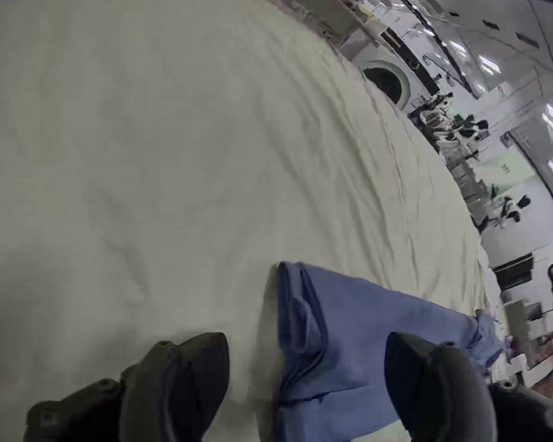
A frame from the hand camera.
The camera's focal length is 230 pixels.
The point at column 243, row 126 and the point at column 255, row 355: which one is nearer to the camera?
(A) the point at column 243, row 126
(B) the point at column 255, row 355
Answer: B
Could you estimate how far the point at column 465, row 122 is from the camera?
(A) 692.5 centimetres
(B) 340.6 centimetres
Answer: B
Give me the range from the camera to the point at column 489, row 241.
(A) 696.0 centimetres
(B) 332.7 centimetres
(C) 1456.2 centimetres
Answer: B
Distance of the point at column 243, row 126 relative to the point at column 216, row 63?
(A) 4.5 centimetres
(B) 9.1 centimetres
Answer: B
depth from camera for the point at column 366, row 58
(A) 112.5 centimetres
(B) 62.2 centimetres
Answer: A
Guess how far the point at column 130, row 91 is from the lens.
(A) 7.4 centimetres
(B) 4.2 centimetres
(C) 13.0 centimetres
Answer: C
how far is it the point at column 489, row 241 to the point at column 366, row 58
(A) 865.0 centimetres
(B) 457.7 centimetres
Answer: B
How far does the point at column 216, row 63 lie from the point of view of this shot?
(A) 12.1 centimetres
(B) 19.9 centimetres
Answer: B
